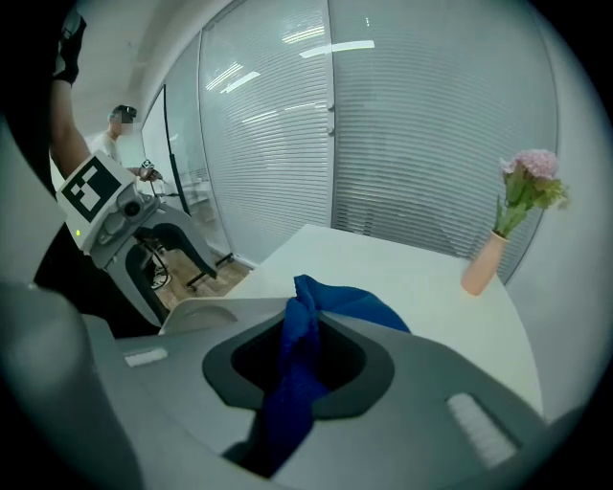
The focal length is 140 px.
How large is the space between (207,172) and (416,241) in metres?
1.529

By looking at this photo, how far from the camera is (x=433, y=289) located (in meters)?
0.218

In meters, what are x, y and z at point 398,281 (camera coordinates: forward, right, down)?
(0.246, 0.177, 0.081)

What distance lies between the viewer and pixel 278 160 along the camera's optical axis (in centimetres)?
70.3

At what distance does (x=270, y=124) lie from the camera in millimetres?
617

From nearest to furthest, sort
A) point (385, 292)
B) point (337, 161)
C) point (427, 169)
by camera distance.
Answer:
point (385, 292) < point (427, 169) < point (337, 161)

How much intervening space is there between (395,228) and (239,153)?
98.2cm

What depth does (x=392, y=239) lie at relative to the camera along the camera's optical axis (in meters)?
0.640

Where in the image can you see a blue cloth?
(335,300)

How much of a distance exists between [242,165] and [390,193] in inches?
33.84

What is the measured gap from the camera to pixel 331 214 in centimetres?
70.1

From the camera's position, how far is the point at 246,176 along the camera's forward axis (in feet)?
2.803

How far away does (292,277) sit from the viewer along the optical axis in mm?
274

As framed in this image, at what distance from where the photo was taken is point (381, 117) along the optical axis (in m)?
0.417

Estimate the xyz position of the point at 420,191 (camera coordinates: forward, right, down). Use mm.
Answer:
(485, 458, -195)

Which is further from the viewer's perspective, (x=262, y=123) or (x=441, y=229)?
(x=262, y=123)

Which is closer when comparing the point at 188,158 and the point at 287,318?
the point at 287,318

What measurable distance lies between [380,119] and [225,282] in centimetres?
162.9
